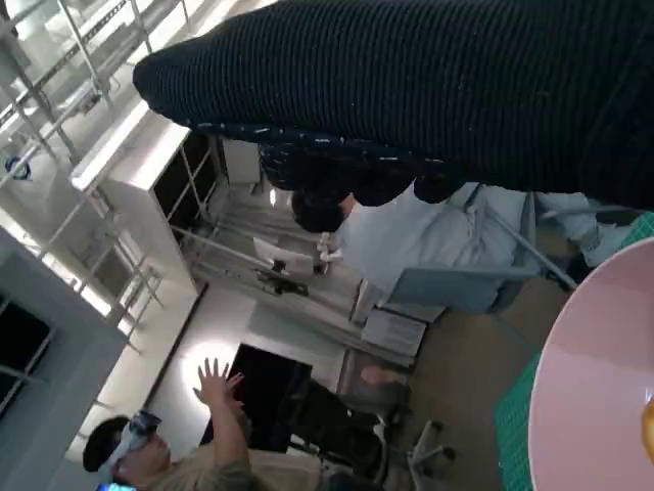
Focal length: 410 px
How far is point (x=393, y=221) to the seated person at (x=409, y=226)? Give it in millimeters. Roughly is fine. Leave out the unit. 52
